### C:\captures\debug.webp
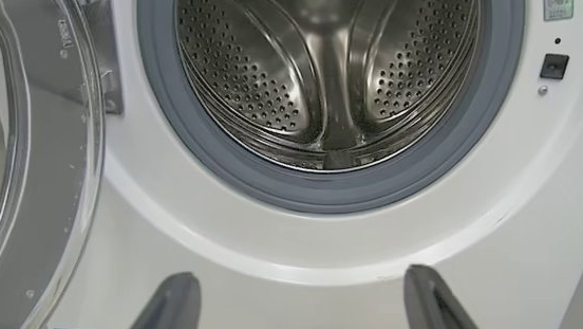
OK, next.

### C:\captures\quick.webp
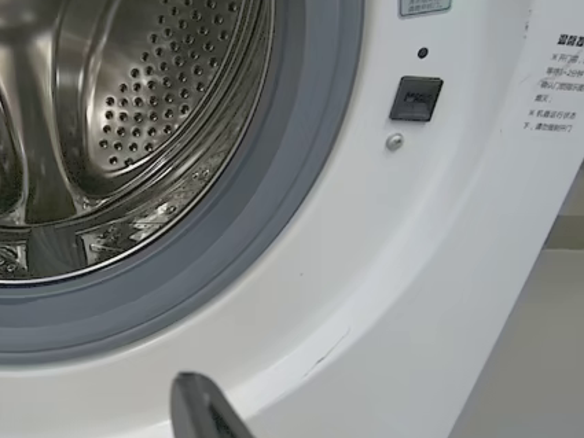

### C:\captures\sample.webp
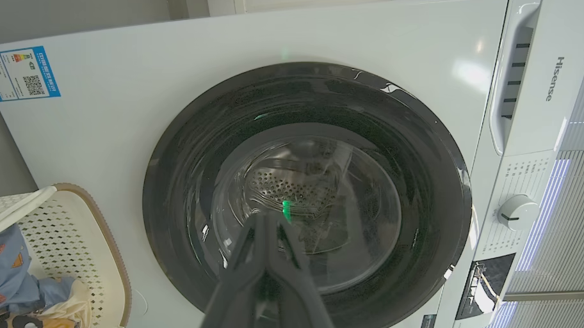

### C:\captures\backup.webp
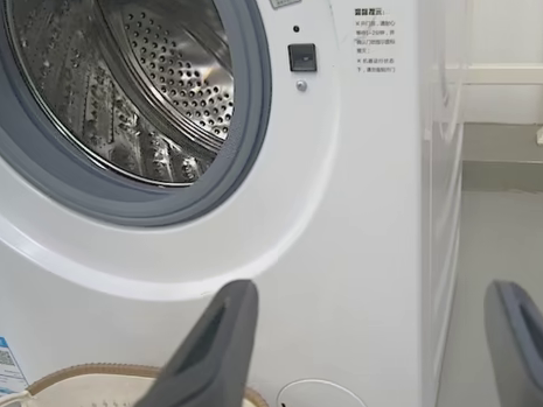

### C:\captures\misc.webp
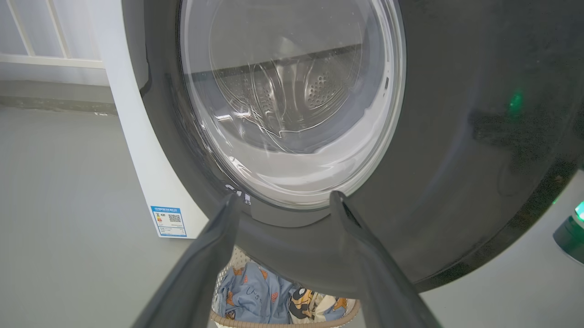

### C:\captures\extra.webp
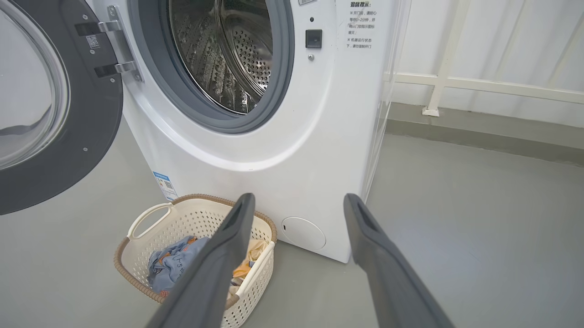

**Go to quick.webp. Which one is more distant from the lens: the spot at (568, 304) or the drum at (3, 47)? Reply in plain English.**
The spot at (568, 304), by depth.

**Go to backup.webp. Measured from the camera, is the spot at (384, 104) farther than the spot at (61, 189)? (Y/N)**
N.

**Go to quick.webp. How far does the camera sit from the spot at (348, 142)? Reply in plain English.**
Depth: 36.0cm.

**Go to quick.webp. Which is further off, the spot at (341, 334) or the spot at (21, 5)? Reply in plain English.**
The spot at (21, 5) lies farther out.

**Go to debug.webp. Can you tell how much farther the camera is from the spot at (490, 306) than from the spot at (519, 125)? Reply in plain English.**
It's 7.3cm farther away.

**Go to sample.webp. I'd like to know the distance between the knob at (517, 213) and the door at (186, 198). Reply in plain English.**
About 46.0cm, straight-line.

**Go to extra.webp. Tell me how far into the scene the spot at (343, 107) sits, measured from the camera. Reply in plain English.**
29.5cm, roughly.

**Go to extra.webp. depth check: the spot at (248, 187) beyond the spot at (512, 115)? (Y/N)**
N.

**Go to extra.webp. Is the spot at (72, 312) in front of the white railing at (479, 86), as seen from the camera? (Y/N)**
Y.

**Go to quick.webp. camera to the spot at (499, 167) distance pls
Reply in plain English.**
About 37.7cm.

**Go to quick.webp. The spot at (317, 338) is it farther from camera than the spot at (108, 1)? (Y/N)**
N.

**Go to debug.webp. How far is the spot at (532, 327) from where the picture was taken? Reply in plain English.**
Depth: 54.4cm.

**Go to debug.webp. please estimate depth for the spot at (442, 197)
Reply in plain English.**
Around 49.6cm.

